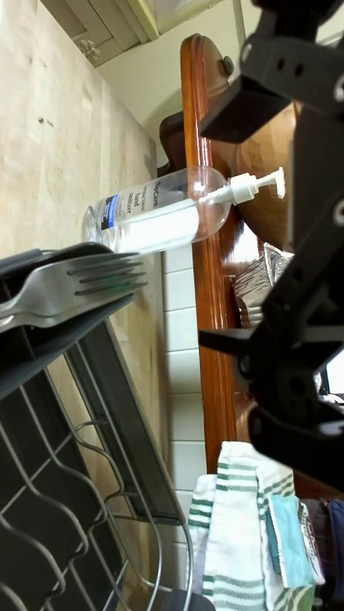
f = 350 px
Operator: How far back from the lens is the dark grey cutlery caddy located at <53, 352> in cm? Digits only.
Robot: 19.6
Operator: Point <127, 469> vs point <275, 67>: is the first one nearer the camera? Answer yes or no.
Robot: no
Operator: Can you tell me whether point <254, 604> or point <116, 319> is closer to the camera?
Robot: point <254, 604>
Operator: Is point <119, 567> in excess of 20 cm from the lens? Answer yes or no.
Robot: yes
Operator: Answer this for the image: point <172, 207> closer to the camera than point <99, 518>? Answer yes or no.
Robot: no
